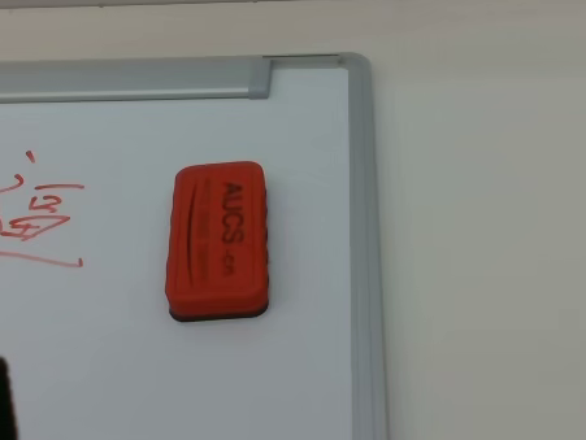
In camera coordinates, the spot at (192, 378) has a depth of 42.5 cm.
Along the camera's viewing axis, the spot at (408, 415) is 40.6 cm out.
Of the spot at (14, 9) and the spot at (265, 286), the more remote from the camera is the spot at (14, 9).
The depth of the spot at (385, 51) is 60.3 cm.
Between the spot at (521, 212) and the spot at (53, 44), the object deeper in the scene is the spot at (53, 44).
